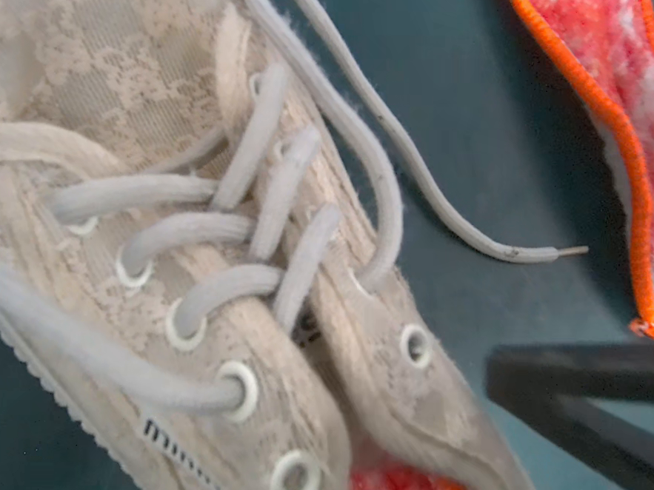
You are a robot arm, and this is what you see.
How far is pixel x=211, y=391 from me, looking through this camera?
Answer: approximately 75 mm
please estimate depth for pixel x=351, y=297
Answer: approximately 93 mm
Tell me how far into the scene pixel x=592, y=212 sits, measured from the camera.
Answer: approximately 220 mm
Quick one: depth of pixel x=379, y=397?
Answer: approximately 87 mm
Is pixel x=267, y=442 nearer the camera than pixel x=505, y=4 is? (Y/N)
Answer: Y
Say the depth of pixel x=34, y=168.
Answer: approximately 85 mm
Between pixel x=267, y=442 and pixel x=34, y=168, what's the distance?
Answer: approximately 60 mm
